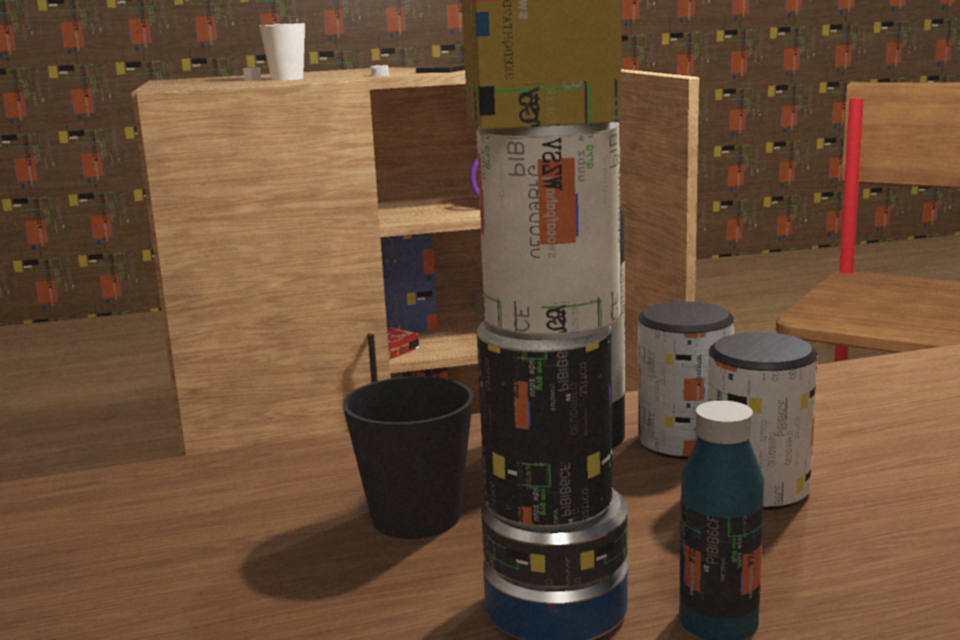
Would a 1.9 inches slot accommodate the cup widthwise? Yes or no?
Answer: no
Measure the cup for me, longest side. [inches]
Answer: 4.6 inches
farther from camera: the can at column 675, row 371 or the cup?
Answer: the can
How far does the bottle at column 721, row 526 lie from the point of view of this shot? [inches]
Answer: 22.3 inches
